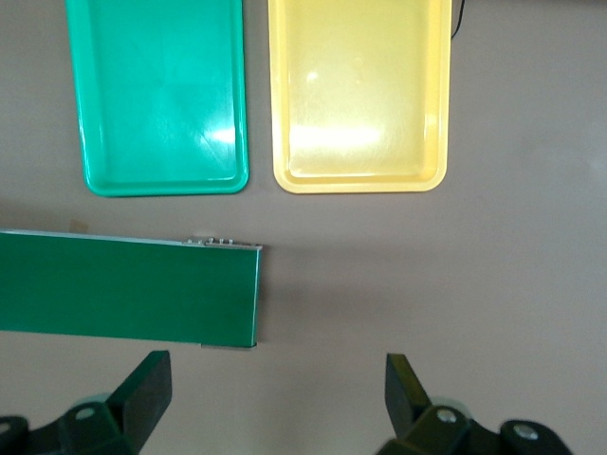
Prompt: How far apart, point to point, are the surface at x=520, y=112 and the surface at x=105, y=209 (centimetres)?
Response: 67.9 centimetres

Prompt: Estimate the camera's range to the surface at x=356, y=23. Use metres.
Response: Somewhere near 0.554 metres.

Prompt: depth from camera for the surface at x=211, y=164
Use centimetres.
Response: Somewhere near 58.0 centimetres.

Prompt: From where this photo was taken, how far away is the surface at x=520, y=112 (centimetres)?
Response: I'd say 57.4 centimetres.

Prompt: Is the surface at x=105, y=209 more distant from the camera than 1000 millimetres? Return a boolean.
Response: false

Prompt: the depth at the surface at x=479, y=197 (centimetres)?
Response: Looks like 59.2 centimetres.

